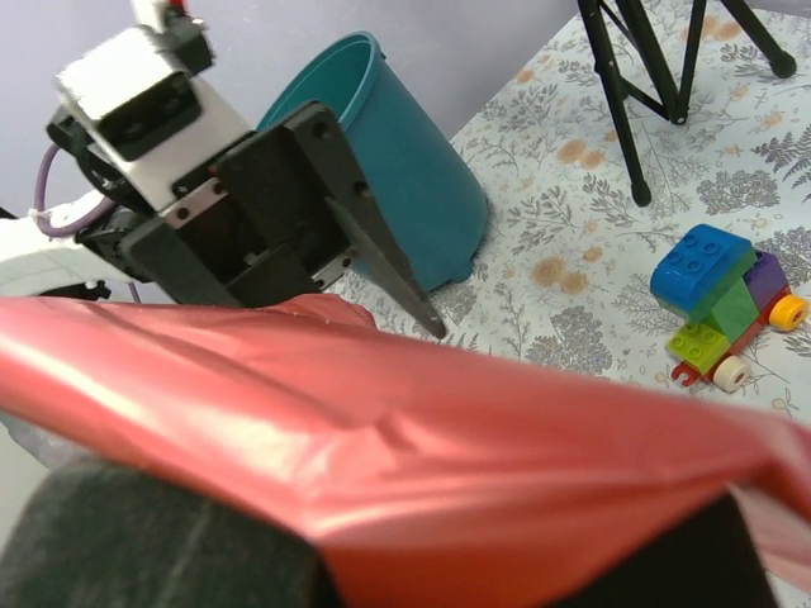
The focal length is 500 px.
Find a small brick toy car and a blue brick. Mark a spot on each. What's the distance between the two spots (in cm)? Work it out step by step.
Small brick toy car: pixel (727, 288), depth ~ 34.9 cm
Blue brick: pixel (711, 256), depth ~ 33.2 cm
Gap across the image ~ 3.0 cm
Depth gap = 34.9 - 33.2 = 1.7 cm
Distance = sqrt(gap across the image**2 + depth gap**2) = sqrt(3.0**2 + 1.7**2) = 3.4 cm
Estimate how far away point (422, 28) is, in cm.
78.0
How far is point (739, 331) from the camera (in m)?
0.384
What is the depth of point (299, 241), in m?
0.259
